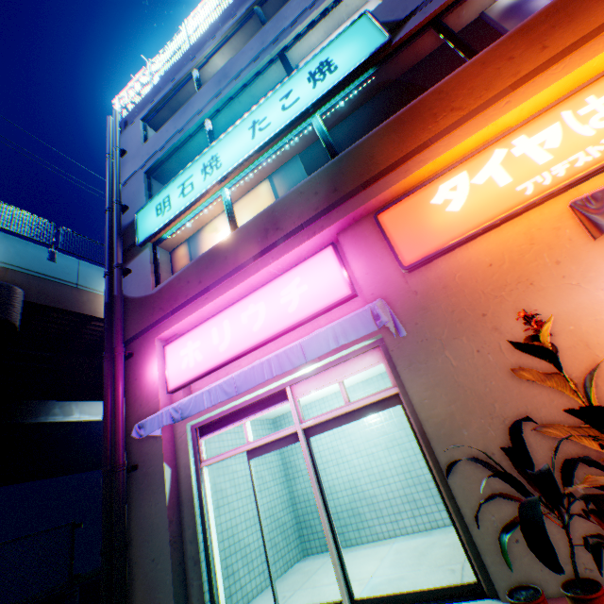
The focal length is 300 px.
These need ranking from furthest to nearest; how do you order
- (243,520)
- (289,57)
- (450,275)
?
1. (289,57)
2. (243,520)
3. (450,275)

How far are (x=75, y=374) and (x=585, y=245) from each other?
57.8 ft

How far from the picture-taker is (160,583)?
5176 mm

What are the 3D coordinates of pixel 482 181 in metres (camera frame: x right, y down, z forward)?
(2.67, -1.78, 4.46)

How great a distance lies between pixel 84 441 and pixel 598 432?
35.2 metres

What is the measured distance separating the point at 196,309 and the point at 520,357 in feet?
19.3

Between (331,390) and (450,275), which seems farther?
(331,390)

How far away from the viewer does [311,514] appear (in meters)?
7.50

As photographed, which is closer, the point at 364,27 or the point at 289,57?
the point at 364,27

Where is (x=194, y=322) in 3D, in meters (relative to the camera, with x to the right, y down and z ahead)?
(-2.50, 0.47, 7.04)

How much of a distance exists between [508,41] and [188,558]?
10.2 m

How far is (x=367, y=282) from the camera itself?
202 inches

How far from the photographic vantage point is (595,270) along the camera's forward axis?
12.0ft

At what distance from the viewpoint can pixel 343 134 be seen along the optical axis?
22.5 ft

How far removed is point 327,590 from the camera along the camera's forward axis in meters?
5.00

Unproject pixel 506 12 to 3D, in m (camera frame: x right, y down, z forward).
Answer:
(3.80, -5.38, 5.62)

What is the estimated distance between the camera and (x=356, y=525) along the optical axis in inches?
274

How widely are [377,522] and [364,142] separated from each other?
26.3 feet

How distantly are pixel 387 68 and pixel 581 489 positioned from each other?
25.1 ft

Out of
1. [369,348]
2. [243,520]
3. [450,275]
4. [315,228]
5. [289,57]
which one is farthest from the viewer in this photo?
[289,57]

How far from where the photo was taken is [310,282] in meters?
5.46

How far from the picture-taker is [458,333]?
4.22 m
